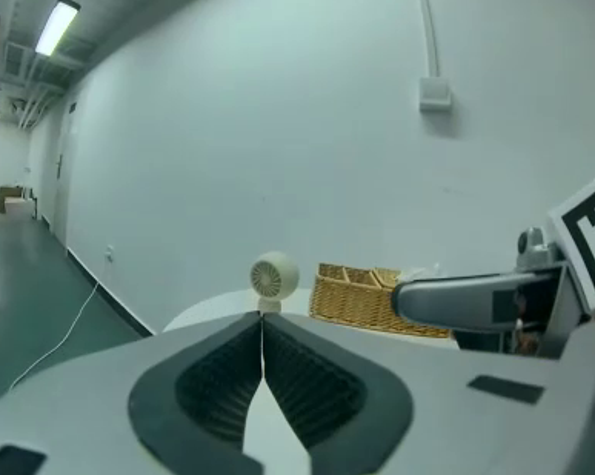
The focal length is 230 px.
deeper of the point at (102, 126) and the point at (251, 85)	the point at (102, 126)
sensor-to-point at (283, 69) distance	739 mm
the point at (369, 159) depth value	668 mm
